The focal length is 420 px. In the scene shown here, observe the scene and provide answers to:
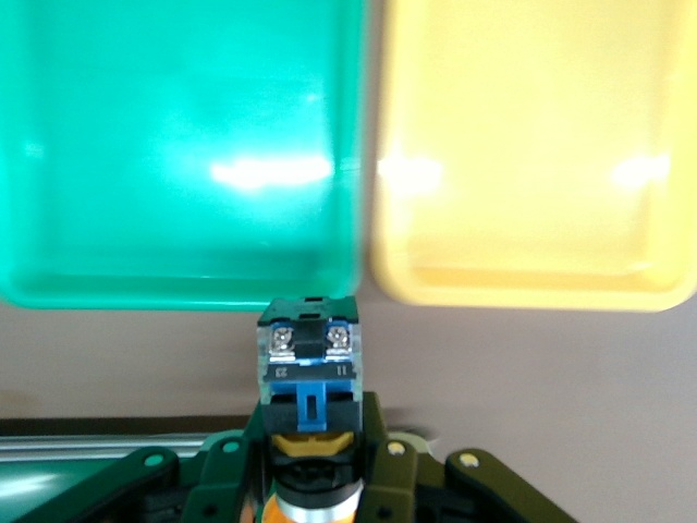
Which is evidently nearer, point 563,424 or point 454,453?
point 454,453

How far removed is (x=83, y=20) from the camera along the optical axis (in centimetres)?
29.1

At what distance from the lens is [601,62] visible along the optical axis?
333 millimetres

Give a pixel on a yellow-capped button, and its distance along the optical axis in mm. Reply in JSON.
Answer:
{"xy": [307, 376], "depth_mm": 114}

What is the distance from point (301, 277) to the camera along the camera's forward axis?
32.7cm

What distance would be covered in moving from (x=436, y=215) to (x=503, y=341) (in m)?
0.122

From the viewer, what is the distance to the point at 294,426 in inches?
4.56

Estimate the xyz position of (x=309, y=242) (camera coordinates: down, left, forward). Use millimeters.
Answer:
(-16, 32, 325)

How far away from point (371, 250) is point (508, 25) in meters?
0.202

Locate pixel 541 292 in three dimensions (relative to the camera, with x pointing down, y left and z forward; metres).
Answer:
(0.023, -0.149, 0.329)

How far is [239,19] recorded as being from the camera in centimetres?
30.1

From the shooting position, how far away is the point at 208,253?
319 millimetres

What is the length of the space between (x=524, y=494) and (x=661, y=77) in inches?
15.02

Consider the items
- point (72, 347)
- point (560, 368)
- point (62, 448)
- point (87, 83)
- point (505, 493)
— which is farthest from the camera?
point (560, 368)

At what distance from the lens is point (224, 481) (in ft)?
0.333

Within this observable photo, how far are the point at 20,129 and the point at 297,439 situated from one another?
1.015ft

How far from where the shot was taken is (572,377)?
36.5cm

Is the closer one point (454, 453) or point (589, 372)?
point (454, 453)
